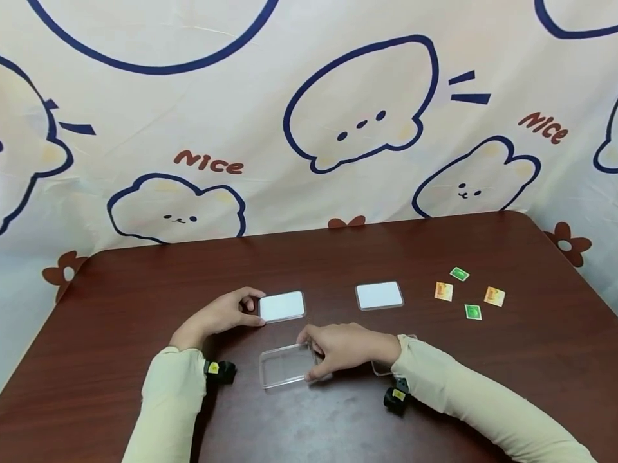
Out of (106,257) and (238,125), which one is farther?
(106,257)

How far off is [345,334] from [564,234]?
56.1cm

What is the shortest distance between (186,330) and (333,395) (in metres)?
0.235

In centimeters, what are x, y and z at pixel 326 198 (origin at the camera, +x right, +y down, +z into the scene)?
(3.7, -7.6, 64.2)

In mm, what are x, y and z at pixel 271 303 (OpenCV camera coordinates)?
(-67, 144, 563)

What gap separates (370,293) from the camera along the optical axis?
0.553m

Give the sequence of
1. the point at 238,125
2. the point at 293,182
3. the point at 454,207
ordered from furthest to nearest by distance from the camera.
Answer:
the point at 454,207 → the point at 293,182 → the point at 238,125

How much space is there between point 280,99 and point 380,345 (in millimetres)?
396

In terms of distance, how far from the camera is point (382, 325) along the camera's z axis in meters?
0.526

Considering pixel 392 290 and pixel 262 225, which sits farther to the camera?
pixel 262 225

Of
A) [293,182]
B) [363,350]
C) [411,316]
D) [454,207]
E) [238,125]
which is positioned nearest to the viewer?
[363,350]

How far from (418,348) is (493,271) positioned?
311 millimetres

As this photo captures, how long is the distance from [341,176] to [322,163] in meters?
0.055

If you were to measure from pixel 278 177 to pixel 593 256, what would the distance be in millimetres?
641

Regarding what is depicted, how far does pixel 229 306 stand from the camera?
19.31 inches

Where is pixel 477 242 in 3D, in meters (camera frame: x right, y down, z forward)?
(0.375, 0.027, 0.650)

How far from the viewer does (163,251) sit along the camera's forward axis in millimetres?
713

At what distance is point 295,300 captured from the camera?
0.564m

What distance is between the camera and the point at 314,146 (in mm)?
533

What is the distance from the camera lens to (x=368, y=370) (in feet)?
1.526

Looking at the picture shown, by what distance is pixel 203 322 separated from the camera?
457 millimetres

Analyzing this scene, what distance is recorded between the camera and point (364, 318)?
1.767ft

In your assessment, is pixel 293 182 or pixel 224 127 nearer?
pixel 224 127
